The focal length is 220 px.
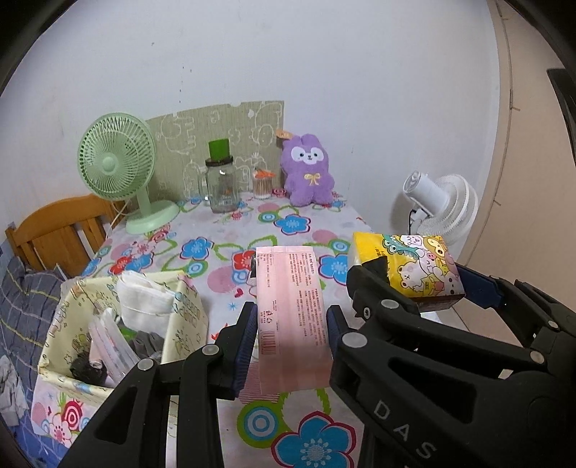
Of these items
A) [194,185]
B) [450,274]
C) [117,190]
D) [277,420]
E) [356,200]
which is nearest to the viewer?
[450,274]

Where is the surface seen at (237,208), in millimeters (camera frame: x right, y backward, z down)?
(-142, -574, -114)

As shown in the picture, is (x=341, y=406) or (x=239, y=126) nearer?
(x=341, y=406)

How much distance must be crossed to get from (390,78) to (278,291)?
0.79m

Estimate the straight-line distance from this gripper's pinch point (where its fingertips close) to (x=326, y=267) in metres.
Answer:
0.26

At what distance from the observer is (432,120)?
24.27 inches

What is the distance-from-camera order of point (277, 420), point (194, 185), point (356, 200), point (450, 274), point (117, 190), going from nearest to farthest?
1. point (450, 274)
2. point (277, 420)
3. point (117, 190)
4. point (194, 185)
5. point (356, 200)

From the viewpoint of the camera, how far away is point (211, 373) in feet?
0.21

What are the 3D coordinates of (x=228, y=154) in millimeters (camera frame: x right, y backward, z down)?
(-152, -495, -240)

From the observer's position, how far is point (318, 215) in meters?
0.54

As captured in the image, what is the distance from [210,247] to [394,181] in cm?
70.3

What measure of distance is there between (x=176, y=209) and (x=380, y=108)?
2.373 feet

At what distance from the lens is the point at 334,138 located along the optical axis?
0.63 metres

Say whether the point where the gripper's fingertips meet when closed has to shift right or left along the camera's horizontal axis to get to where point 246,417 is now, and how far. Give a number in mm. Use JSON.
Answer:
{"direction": "left", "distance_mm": 47}

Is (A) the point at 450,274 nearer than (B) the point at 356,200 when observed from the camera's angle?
Yes

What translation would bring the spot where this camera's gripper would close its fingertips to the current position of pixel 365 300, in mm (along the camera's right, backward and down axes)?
(35, 35, -13)

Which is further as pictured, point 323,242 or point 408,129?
point 408,129

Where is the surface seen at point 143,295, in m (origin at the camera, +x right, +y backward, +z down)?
(-0.161, -0.202, 0.048)

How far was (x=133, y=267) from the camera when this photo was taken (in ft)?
1.26

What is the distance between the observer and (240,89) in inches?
19.36

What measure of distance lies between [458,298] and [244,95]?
0.66 meters

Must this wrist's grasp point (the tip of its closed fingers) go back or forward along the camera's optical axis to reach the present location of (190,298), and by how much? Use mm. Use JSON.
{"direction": "forward", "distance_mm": 98}

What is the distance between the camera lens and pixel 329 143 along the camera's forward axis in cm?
63.9

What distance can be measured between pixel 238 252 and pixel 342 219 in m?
0.26

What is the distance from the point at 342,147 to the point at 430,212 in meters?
0.38

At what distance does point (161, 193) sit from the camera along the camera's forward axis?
622 mm

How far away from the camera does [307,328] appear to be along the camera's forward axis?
0.11 metres
